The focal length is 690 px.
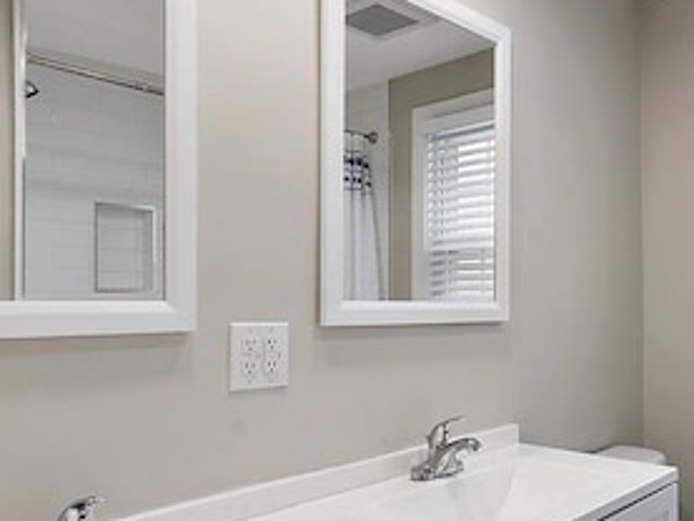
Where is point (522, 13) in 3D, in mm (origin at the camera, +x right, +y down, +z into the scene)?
(543, -743, 2059)

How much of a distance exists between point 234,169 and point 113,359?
42 centimetres

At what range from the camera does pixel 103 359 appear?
1267 mm

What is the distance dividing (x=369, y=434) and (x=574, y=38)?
150cm

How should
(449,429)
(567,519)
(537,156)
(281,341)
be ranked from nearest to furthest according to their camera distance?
(567,519) → (281,341) → (449,429) → (537,156)

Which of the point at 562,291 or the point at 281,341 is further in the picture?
the point at 562,291

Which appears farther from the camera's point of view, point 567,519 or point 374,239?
point 374,239

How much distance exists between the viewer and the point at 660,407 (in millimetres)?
2393

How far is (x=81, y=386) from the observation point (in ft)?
4.07

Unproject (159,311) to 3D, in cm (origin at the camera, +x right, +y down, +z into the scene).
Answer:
(-32, 10, 131)

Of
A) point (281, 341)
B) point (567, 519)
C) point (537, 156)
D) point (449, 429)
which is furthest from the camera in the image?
point (537, 156)

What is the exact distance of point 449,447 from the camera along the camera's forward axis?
164 centimetres

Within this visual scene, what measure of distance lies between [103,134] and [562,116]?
56.4 inches

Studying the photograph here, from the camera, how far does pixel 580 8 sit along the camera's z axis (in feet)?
7.47

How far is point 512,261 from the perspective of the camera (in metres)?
1.98

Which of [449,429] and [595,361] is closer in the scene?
[449,429]

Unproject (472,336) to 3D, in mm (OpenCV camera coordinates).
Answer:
(357, 215, 1866)

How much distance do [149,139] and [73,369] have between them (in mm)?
421

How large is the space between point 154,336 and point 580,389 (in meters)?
1.45

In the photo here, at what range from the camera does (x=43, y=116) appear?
127 centimetres

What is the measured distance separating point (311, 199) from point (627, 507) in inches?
38.4

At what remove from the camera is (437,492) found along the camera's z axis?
5.10 ft

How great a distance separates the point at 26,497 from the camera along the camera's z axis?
1.18 metres
